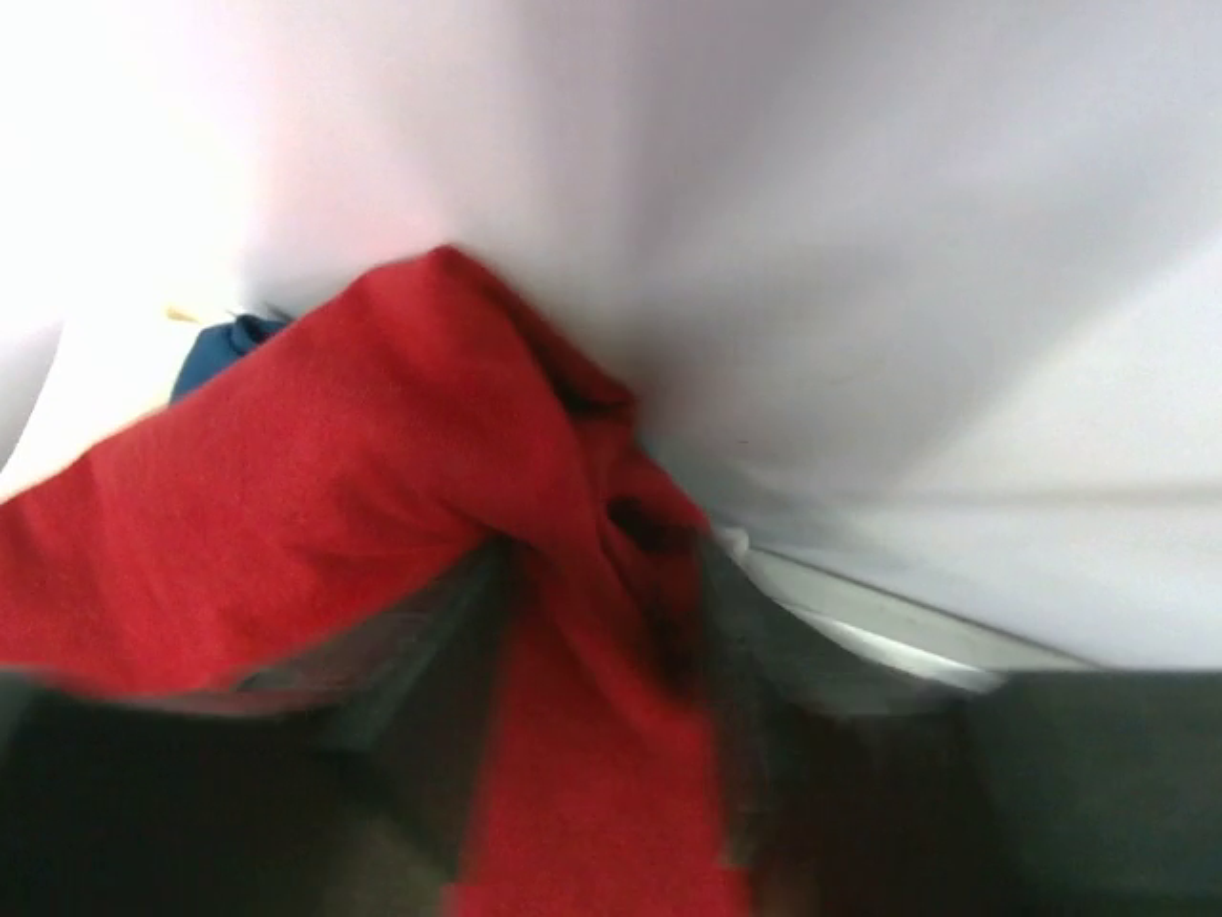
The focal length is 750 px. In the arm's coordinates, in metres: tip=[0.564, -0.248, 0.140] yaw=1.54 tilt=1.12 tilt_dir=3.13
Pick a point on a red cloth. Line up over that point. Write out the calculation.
Red cloth: pixel (417, 419)
Spot straight below the gripper: (599, 547)
Error right in the picture ≈ -0.032 m
Error up in the picture ≈ 0.021 m
Picture right, in the arm's axes = (cos(yaw), sin(yaw)) = (cos(1.54), sin(1.54)) = (0.031, 1.000)
Picture up, in the arm's axes = (-sin(yaw), cos(yaw)) = (-1.000, 0.031)
Move = error right · picture right + error up · picture up = -0.032 · (0.031, 1.000) + 0.021 · (-1.000, 0.031) = (-0.022, -0.031) m
New position = tip + move = (0.564, -0.248) + (-0.022, -0.031) = (0.542, -0.279) m
Length of the move = √((-0.022)² + (-0.031)²) = 0.038 m
Already lined up (within 0.02 m)? 0.038 ≥ 0.02, so no
